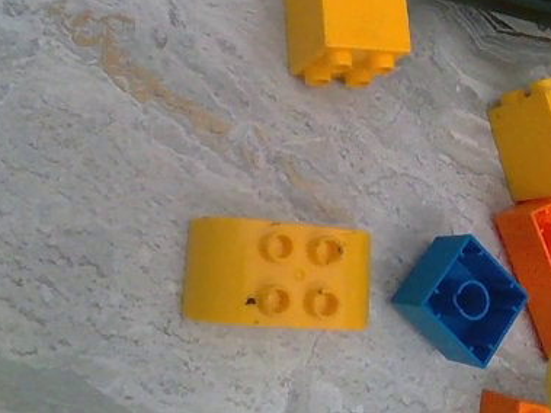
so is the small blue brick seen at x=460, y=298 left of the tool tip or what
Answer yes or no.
no
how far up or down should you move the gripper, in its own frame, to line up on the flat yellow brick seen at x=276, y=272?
3.7 centimetres down
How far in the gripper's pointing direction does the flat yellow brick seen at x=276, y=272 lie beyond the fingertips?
7.2 centimetres
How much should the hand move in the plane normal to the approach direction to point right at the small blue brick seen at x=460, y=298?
6.9 centimetres right and 6.1 centimetres down
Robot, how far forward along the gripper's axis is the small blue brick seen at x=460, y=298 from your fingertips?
8.8 centimetres
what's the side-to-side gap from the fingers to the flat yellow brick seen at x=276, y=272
0.5 centimetres right
